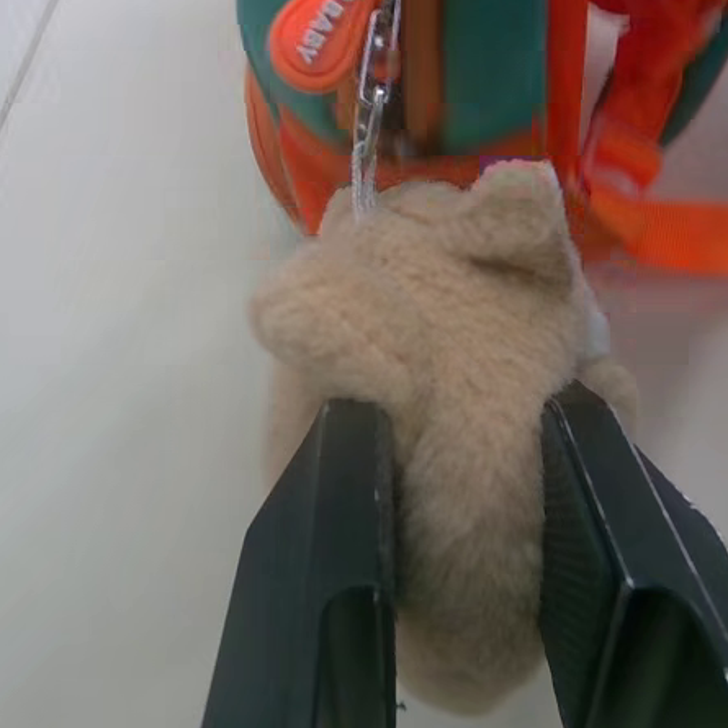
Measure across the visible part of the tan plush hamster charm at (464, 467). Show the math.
Actual size ≈ 6.4 cm
Endpoints: (367, 214), (539, 662)
Size in pixels = √((539 − 367)² + (662 − 214)²) = 480 px
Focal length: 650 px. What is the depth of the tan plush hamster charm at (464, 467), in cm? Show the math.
Distance from the camera = focal length × actual size / size in pixels = 650 × 6.4 / 480 = 8.7 cm
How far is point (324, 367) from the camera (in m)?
0.081
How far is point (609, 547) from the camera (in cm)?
6.1
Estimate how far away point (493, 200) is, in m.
0.086
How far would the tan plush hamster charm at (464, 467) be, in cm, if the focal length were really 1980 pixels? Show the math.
Distance from the camera = focal length × actual size / size in pixels = 1980 × 6.4 / 480 = 26.4 cm
